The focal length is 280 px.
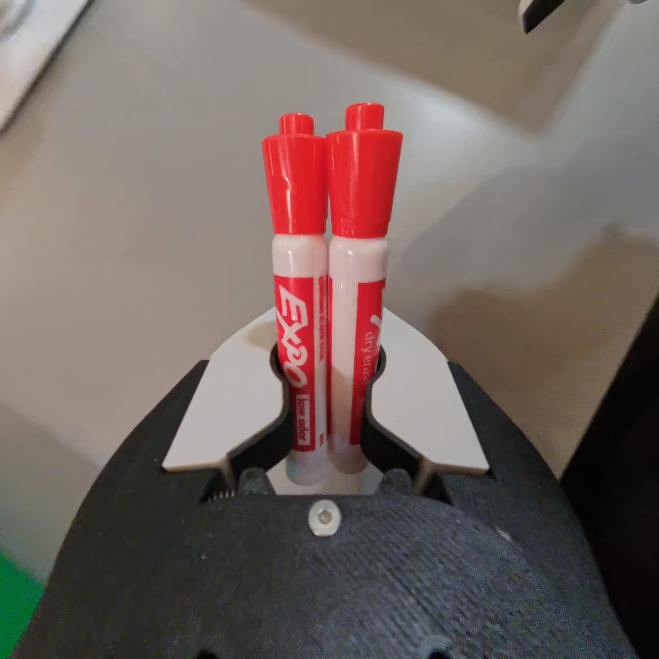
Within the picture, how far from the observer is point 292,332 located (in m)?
0.085

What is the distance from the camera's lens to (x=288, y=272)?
7.8 cm

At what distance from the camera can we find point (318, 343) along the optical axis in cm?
8.7

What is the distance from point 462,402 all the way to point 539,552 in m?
0.035

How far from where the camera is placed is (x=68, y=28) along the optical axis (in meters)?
0.231

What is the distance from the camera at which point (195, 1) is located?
0.723 feet

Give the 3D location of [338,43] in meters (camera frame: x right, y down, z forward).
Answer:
(0.007, -0.208, 0.201)

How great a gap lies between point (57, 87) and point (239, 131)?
167 millimetres

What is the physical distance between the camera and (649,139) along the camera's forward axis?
16.7 cm

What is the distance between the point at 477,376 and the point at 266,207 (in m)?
0.176

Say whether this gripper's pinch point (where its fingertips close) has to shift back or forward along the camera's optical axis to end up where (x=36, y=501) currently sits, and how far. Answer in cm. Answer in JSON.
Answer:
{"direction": "forward", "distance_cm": 4.3}

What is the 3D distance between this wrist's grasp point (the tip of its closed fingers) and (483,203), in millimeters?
125

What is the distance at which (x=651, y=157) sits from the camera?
0.166 meters

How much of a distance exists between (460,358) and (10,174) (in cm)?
36.8

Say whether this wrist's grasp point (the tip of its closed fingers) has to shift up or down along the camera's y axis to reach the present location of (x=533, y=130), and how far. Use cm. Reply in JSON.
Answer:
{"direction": "up", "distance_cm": 11.8}

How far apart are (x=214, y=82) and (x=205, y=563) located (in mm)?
287

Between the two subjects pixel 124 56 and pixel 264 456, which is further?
pixel 124 56

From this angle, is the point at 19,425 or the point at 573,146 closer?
the point at 573,146

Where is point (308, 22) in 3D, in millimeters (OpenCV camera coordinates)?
(-16, -229, 206)

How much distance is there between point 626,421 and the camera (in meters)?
0.168

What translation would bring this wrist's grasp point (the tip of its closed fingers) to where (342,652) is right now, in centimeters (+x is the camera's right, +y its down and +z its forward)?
(0.3, 5.2, -10.8)

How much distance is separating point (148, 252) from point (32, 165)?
0.431 feet

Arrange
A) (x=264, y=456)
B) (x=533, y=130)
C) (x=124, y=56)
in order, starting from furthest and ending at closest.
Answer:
(x=124, y=56) > (x=533, y=130) > (x=264, y=456)

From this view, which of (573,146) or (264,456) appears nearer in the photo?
(264,456)

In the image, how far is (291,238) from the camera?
2.97 inches

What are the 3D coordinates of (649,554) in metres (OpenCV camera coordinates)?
(0.176, 0.123, 0.152)

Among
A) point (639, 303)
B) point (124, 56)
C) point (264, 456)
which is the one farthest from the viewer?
point (124, 56)
